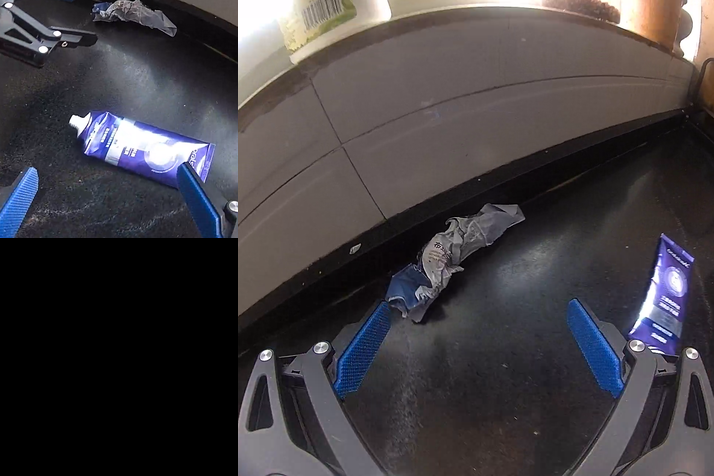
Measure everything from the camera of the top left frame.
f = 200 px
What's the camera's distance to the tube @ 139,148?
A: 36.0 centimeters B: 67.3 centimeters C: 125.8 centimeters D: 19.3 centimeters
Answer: D
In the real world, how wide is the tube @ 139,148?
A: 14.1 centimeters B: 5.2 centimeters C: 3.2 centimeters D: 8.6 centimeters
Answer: B
